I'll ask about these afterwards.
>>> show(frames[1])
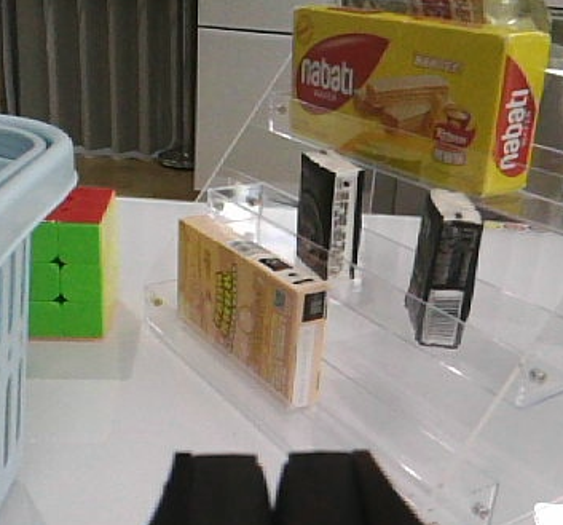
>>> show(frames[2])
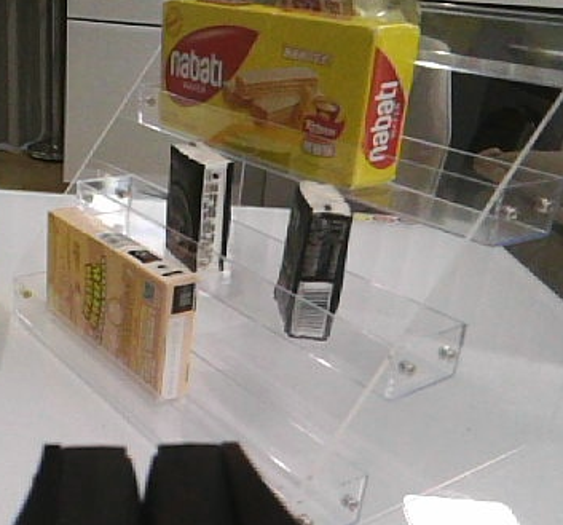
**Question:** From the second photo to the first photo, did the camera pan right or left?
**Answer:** Left

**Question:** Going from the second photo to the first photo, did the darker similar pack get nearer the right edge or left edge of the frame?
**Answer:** Right edge

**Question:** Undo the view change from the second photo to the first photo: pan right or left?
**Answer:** Right

